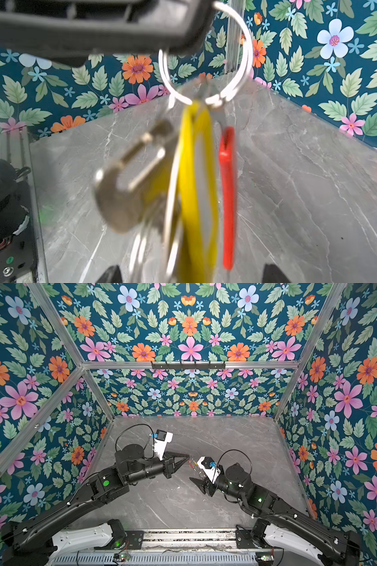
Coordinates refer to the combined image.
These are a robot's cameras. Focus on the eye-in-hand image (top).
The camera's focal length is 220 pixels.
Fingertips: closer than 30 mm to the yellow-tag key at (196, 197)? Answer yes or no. no
